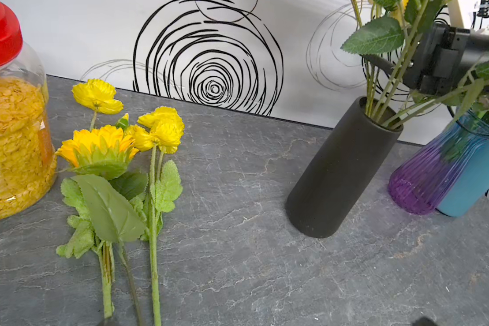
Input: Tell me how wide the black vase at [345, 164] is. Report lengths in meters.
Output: 0.079 m
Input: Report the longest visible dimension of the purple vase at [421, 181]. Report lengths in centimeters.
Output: 21.2 cm
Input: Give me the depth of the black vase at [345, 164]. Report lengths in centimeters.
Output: 38.6 cm
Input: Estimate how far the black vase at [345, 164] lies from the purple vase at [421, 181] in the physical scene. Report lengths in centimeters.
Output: 29.2 cm
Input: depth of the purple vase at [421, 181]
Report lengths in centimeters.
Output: 59.1 cm
